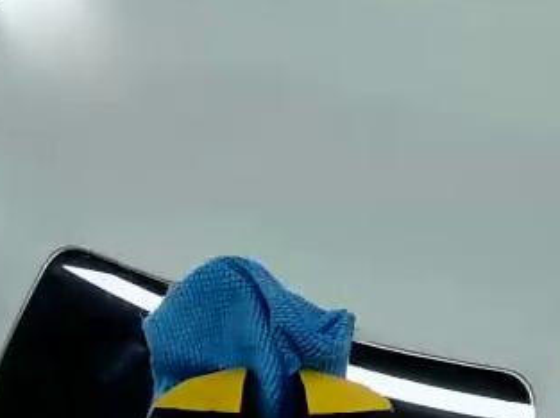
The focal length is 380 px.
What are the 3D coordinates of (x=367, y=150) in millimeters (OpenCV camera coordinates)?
(45, -29, 187)

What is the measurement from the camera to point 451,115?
19.6 cm

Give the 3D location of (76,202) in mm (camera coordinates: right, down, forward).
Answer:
(-113, -3, 187)

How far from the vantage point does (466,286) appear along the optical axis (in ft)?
0.469

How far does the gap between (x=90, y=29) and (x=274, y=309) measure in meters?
0.343

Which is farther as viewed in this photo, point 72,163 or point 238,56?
point 238,56

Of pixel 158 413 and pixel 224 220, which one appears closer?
pixel 158 413

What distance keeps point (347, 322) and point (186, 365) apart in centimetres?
5.3

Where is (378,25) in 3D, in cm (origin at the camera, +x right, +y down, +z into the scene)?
(7.6, -13.7, 25.3)

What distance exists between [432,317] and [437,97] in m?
0.133

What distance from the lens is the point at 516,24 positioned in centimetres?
25.1

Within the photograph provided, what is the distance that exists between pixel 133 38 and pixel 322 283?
0.261m

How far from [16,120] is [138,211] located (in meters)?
0.168

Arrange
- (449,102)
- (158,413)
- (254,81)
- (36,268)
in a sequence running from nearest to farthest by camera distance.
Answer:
1. (158,413)
2. (36,268)
3. (449,102)
4. (254,81)

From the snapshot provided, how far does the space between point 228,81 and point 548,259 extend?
0.687ft

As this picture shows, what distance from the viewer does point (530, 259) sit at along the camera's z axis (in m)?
0.145

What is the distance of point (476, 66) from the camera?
8.63 inches

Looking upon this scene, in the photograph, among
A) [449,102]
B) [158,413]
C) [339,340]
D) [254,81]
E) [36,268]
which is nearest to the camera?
[158,413]

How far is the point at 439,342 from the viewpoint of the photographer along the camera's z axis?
0.132 metres

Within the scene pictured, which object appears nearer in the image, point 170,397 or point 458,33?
point 170,397

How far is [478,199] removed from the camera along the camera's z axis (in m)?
0.165

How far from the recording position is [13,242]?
6.97 inches

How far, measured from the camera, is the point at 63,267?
0.533 ft
